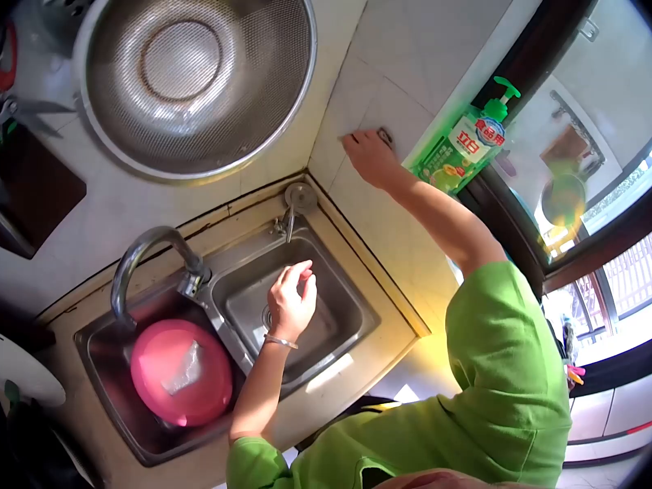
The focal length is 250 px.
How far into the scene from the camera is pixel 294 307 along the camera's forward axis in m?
0.363

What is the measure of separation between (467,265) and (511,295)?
9.1cm

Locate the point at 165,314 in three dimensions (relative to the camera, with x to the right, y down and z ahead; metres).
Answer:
(-0.425, 0.189, 0.550)

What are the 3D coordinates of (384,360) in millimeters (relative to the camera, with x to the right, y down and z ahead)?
(135, 269, 528)

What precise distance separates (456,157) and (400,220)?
19.4 centimetres

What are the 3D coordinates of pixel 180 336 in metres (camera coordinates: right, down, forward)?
(-0.391, 0.252, 0.563)

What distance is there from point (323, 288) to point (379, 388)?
2.213 feet

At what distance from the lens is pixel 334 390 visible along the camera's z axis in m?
0.480

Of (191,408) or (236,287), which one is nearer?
(191,408)

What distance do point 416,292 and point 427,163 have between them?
0.295 m

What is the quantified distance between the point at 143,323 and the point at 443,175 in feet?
2.540

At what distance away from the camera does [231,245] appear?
22.86 inches

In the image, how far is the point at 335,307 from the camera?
73.8 centimetres

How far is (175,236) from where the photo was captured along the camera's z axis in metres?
0.358

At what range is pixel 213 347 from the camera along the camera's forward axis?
0.588 meters

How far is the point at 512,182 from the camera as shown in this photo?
102.3 cm

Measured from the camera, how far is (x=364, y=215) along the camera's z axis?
0.579 metres

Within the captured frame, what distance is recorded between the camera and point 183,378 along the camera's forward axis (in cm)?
52.0

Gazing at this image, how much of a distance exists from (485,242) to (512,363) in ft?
0.552
